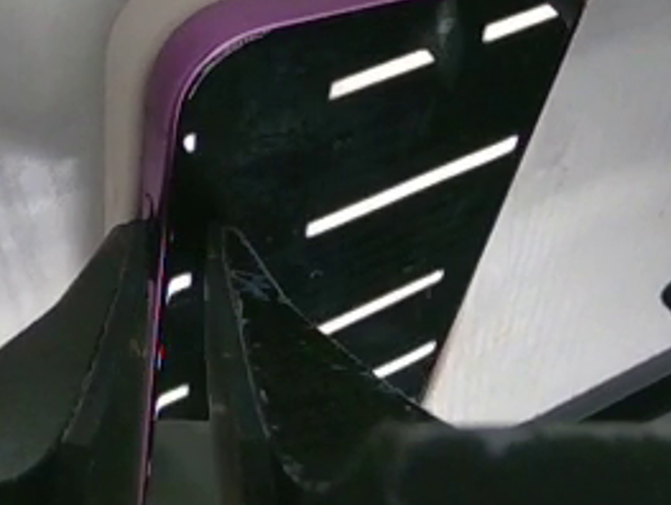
**Which is further into the scene, the point at x=669, y=113 or the point at x=62, y=243?**
Looking at the point at x=669, y=113 and the point at x=62, y=243, the one further back is the point at x=669, y=113.

**Next: depth of the point at x=611, y=373 minus depth of the point at x=649, y=174.**
The range offset of the point at x=611, y=373 beyond the point at x=649, y=174 is 7.2 cm.

**Next: the point at x=639, y=276 or the point at x=200, y=503, which is closer to the camera?**
Checking the point at x=639, y=276 against the point at x=200, y=503, the one with less depth is the point at x=200, y=503.

**Tell me the distance from the camera to the point at x=437, y=327.**
From where the picture was taken, the point at x=437, y=327 is about 20.0 cm away.

**The point at x=649, y=174 is how far from the point at x=669, y=113?**
A string stretched from the point at x=669, y=113 to the point at x=649, y=174 would measure 1.8 cm.

**What's the as-the-crow-flies distance from the point at x=639, y=276 to the point at x=62, y=243?**
From the point at x=639, y=276 to the point at x=62, y=243 it is 17.4 cm.

**Based on this photo, what's the distance between the point at x=611, y=373 and the point at x=200, y=503?**
From the point at x=611, y=373 to the point at x=200, y=503 it is 15.7 cm.

